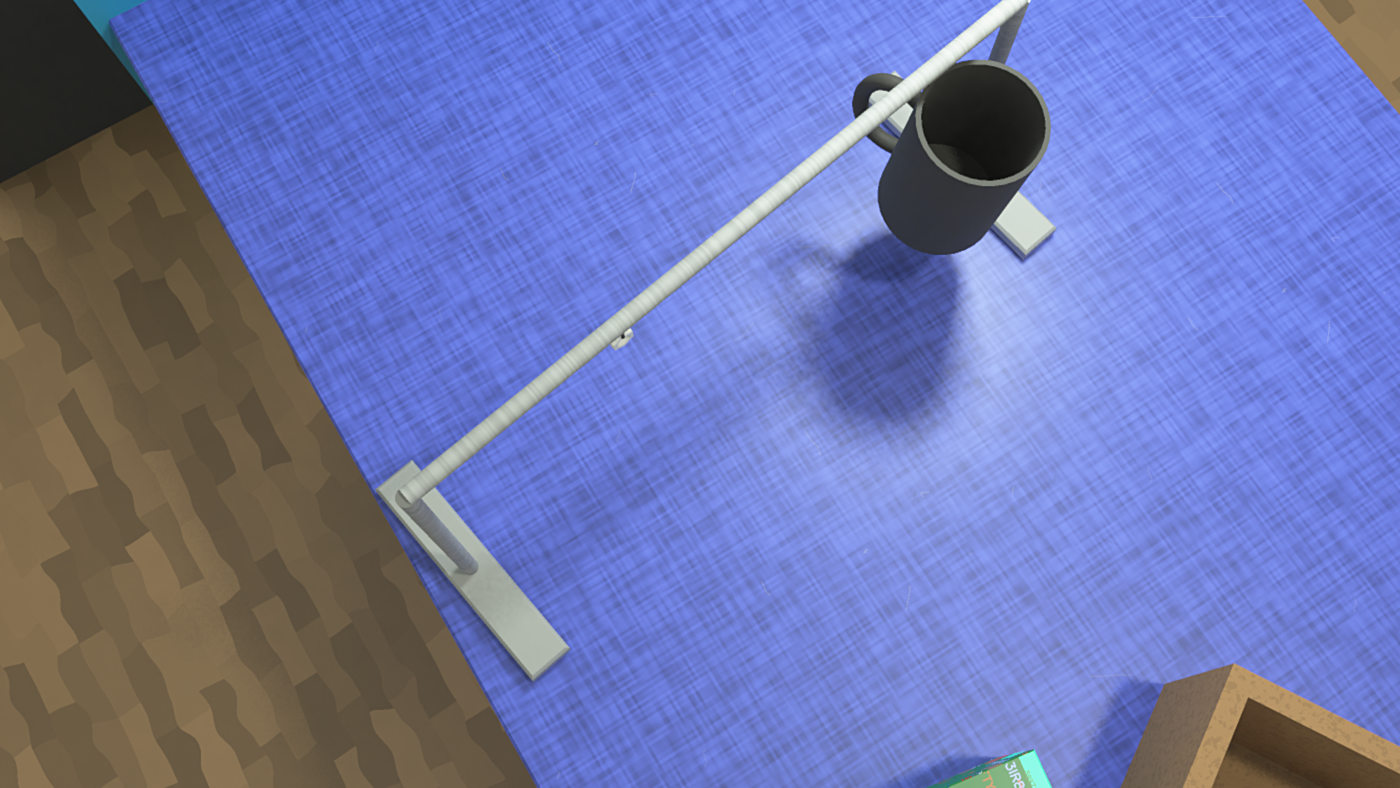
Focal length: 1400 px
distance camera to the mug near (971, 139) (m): 0.86
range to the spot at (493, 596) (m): 0.87
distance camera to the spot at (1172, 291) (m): 0.95
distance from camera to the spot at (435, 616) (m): 1.75
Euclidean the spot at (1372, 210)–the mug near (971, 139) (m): 0.31
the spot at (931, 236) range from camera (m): 0.84
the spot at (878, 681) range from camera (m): 0.87
